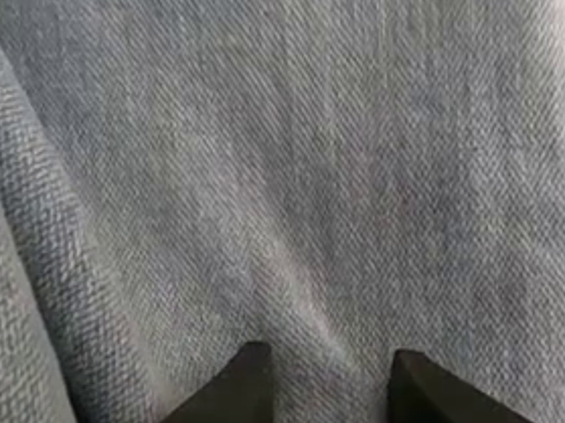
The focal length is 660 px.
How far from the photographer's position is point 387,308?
0.119 meters

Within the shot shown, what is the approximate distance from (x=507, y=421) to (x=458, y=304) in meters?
0.045

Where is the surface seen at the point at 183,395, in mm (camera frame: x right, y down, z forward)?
(-16, 29, 102)

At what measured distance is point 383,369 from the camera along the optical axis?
0.374ft

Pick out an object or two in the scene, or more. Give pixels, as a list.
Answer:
- denim [323,306]

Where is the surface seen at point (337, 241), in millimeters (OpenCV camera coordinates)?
(10, 6, 122)

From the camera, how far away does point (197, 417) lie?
76 mm

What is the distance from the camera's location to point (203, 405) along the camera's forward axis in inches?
3.12

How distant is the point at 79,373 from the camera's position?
92mm

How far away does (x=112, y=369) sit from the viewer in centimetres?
9.3

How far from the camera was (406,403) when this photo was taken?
9.3 cm

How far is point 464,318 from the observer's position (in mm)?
120
